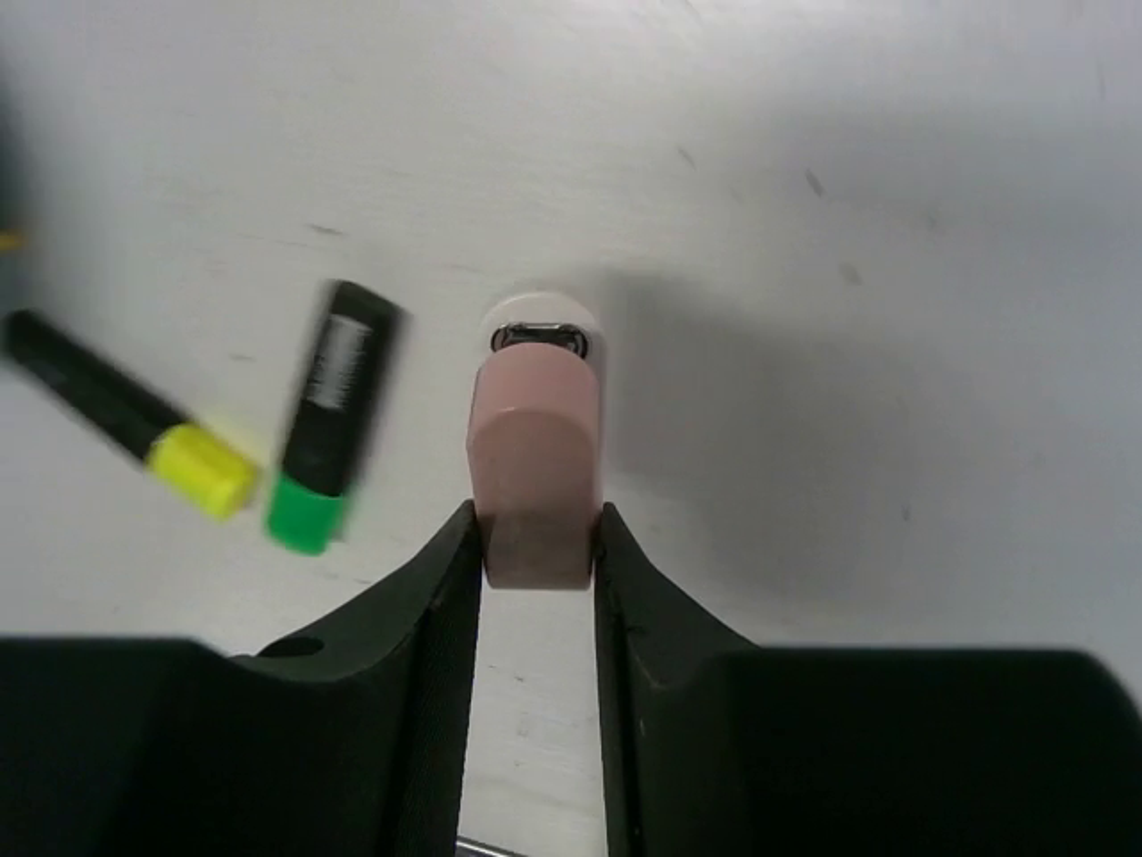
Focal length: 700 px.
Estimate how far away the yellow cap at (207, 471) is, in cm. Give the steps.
Real size: about 3.8 cm
Edges: (160, 437), (247, 500)
Apparent size = sqrt((247 - 160)^2 + (500 - 437)^2) = 107 px
Distance from the camera = focal length * real size / apparent size = 700 * 3.8 / 107 = 24.9 cm
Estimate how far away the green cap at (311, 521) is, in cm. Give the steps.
Real size: about 2.5 cm
Edges: (269, 506), (337, 530)
Apparent size = sqrt((337 - 269)^2 + (530 - 506)^2) = 72 px
Distance from the camera = focal length * real size / apparent size = 700 * 2.5 / 72 = 24.3 cm
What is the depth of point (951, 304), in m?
0.175
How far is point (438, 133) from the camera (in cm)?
19.0
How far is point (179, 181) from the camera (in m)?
0.217
